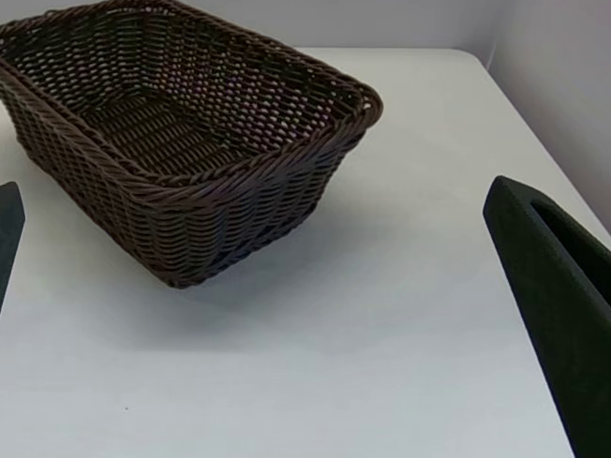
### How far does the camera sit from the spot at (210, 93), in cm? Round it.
About 50 centimetres

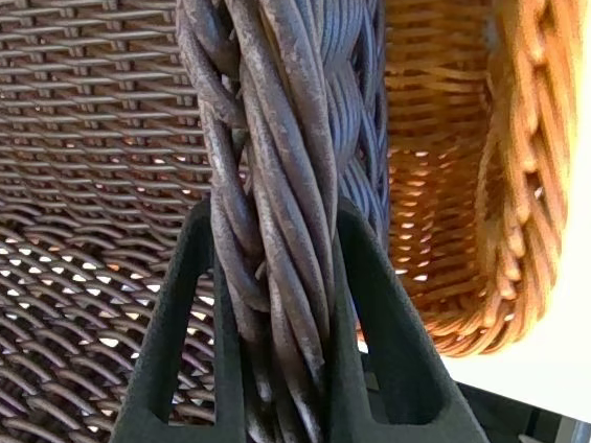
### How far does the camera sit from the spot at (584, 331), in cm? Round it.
About 31 centimetres

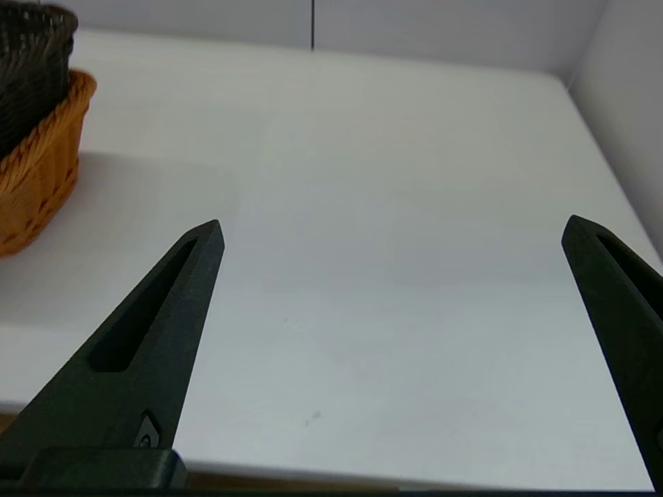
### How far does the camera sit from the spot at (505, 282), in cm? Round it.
About 35 centimetres

